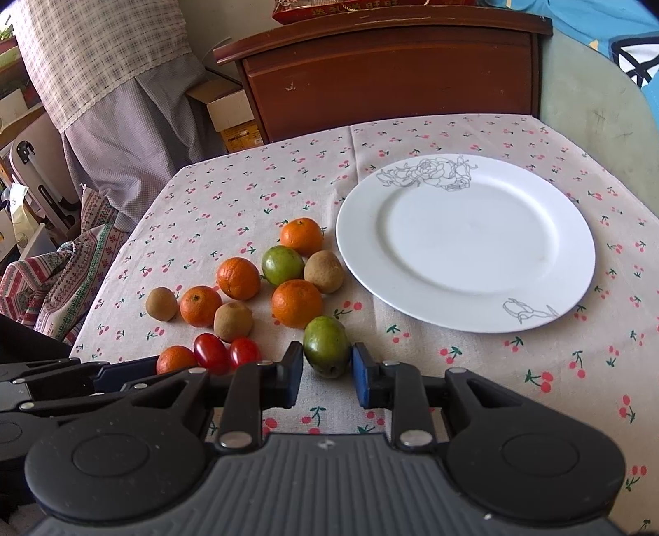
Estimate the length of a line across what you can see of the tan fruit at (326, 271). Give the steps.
True span ≈ 2.8 cm
Edge pixels: (309, 258), (342, 284)
Span in pixels = √((342 − 309)² + (284 − 258)²) = 42 px
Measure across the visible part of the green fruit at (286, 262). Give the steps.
True span ≈ 2.9 cm
Edge pixels: (262, 270), (302, 257)
Span in pixels = √((302 − 262)² + (270 − 257)²) = 42 px
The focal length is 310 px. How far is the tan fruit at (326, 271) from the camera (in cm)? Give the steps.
Distance from the camera = focal length × true span / span in pixels = 310 × 2.8 / 42 = 20.7 cm
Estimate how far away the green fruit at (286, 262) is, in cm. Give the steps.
Distance from the camera = focal length × true span / span in pixels = 310 × 2.9 / 42 = 21.4 cm
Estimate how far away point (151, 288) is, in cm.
26.0
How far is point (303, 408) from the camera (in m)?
0.156
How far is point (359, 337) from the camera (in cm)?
18.0
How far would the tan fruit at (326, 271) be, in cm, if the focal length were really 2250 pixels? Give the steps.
Distance from the camera = focal length × true span / span in pixels = 2250 × 2.8 / 42 = 150.0 cm
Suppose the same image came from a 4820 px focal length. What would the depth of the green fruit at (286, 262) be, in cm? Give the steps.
Distance from the camera = focal length × true span / span in pixels = 4820 × 2.9 / 42 = 332.8 cm
